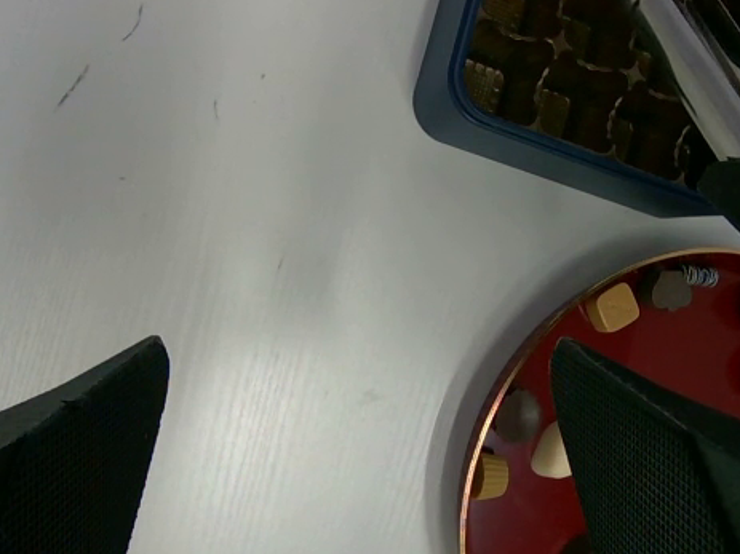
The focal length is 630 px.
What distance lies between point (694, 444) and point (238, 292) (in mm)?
254

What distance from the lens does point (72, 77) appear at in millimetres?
291

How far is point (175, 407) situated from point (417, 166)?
17.5 centimetres

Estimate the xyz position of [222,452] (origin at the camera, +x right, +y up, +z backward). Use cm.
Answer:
(-7.4, -8.9, -31.7)

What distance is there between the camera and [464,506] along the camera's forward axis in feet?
1.063

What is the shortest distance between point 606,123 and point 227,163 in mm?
199

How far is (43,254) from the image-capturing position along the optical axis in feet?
0.958

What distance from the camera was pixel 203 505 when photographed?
1.037ft

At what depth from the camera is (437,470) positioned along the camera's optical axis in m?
0.346

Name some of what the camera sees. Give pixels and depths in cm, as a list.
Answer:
- dark blue tin (443,53): 29.4 cm

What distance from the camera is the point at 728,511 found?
0.255 ft

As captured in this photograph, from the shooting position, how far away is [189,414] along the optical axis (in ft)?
1.023

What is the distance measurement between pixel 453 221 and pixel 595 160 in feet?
0.261

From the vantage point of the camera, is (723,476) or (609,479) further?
(609,479)

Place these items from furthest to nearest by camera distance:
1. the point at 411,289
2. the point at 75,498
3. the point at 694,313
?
1. the point at 694,313
2. the point at 411,289
3. the point at 75,498

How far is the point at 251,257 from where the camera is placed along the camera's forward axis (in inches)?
12.41

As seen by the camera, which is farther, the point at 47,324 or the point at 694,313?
the point at 694,313

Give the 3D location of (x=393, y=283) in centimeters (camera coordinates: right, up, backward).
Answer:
(1.3, -0.3, -33.4)
